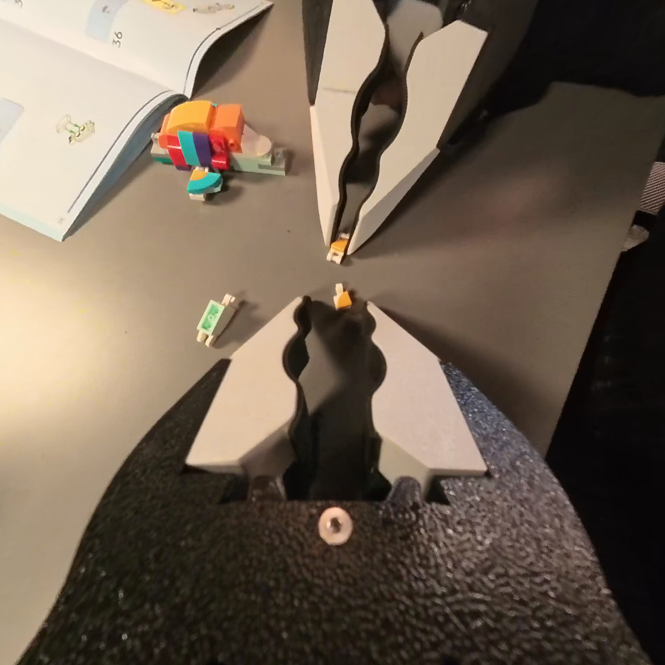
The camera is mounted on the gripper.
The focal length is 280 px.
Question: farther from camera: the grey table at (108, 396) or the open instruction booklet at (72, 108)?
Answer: open instruction booklet

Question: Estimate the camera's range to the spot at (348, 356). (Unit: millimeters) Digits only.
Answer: 148

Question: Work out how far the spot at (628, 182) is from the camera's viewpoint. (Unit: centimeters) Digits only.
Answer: 19.1

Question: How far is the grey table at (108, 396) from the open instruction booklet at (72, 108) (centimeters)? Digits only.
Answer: 18.1

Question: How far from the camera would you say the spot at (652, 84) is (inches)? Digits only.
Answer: 8.3

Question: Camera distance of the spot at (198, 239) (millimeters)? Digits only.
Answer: 163

